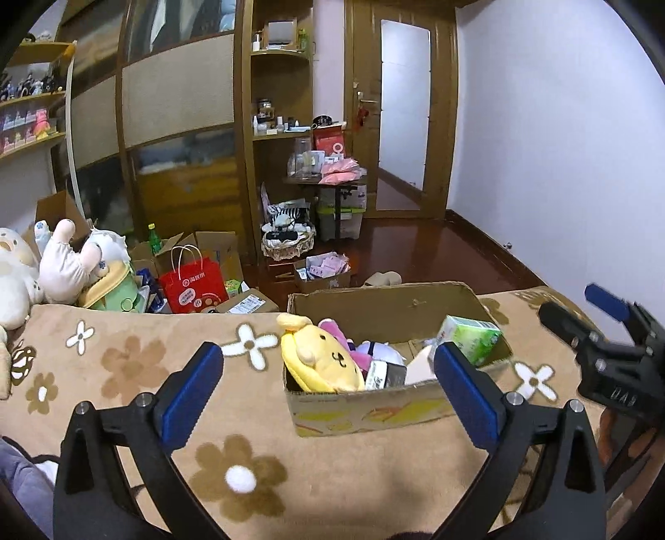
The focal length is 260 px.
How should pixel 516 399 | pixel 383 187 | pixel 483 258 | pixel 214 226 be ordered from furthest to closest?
pixel 383 187, pixel 483 258, pixel 214 226, pixel 516 399

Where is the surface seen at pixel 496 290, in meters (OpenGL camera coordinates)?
(0.975, -0.115, -1.270)

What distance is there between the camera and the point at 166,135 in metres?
0.932

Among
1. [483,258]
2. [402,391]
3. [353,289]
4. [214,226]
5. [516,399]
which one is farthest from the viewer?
[483,258]

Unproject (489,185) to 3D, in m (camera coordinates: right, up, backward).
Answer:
(1.141, 0.613, -1.491)

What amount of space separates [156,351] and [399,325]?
39.9 cm

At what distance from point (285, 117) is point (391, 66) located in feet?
3.191

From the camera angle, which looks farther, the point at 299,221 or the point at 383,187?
the point at 383,187

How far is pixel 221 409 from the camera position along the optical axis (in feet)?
0.909

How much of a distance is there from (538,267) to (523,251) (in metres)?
0.163

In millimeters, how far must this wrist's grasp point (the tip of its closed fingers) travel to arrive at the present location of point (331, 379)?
98

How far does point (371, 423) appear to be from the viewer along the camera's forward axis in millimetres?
242

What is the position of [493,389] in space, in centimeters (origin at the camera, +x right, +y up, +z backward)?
(5.7, -4.1, -6.9)

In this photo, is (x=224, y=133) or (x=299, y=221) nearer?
(x=224, y=133)

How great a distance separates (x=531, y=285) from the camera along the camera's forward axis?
1.186 meters

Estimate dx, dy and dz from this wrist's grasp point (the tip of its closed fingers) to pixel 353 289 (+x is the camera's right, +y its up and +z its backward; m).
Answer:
(0.030, 0.012, -0.189)

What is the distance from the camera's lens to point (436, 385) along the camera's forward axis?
20.8cm

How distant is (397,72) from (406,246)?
1.322 meters

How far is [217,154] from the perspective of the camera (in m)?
1.114

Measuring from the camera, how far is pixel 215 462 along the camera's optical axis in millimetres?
214

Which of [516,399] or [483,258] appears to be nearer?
[516,399]

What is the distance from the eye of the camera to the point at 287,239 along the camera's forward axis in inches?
48.02

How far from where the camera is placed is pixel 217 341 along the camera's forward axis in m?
0.379

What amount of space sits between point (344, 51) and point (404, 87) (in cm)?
51.9

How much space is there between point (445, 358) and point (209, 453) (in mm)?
291

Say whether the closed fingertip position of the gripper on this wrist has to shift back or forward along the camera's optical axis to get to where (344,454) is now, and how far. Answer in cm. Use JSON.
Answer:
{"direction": "forward", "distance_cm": 10.3}

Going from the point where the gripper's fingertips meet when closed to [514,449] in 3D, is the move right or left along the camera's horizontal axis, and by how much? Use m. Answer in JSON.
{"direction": "right", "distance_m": 0.050}
